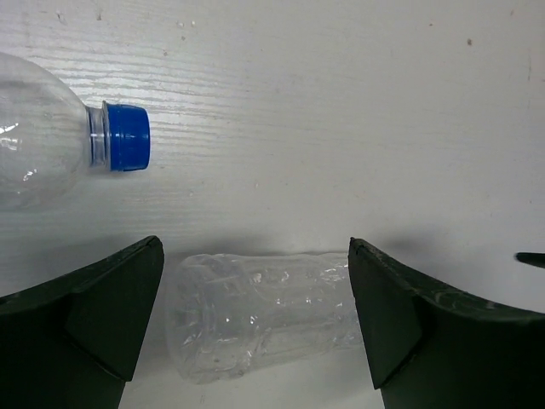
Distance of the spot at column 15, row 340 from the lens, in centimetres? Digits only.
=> 6.4
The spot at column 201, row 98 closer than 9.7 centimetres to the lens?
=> no
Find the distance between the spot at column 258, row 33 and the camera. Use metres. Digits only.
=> 0.209
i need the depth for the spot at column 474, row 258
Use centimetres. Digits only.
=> 35.7
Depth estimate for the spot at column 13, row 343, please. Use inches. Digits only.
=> 2.5
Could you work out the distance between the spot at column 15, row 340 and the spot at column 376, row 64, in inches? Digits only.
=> 10.7
